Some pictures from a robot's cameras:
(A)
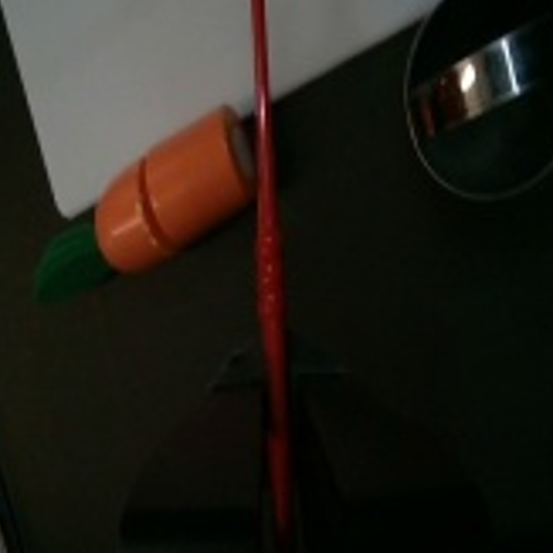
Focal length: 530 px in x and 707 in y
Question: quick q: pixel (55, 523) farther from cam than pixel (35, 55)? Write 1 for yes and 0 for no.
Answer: 1

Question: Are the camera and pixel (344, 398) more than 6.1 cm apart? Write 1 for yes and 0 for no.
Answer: 1

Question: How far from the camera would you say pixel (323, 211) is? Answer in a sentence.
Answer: The camera is separated from pixel (323, 211) by 23.2 cm.

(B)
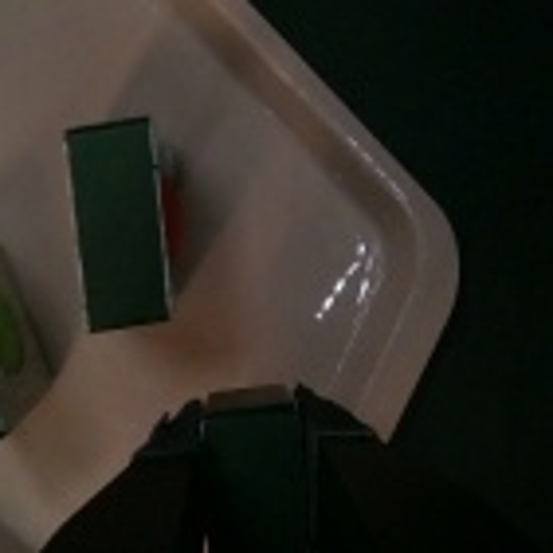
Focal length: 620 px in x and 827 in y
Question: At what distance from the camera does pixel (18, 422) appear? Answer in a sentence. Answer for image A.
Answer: The camera sees pixel (18, 422) at a depth of 31.2 cm.

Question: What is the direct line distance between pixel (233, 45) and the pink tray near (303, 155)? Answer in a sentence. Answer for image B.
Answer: The actual distance between pixel (233, 45) and the pink tray near (303, 155) is close to 3.0 cm.

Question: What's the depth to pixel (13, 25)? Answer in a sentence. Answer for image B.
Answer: The depth of pixel (13, 25) is 17.4 cm.

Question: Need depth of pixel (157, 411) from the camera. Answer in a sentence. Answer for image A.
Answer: Pixel (157, 411) has a depth from the camera of 27.6 cm.

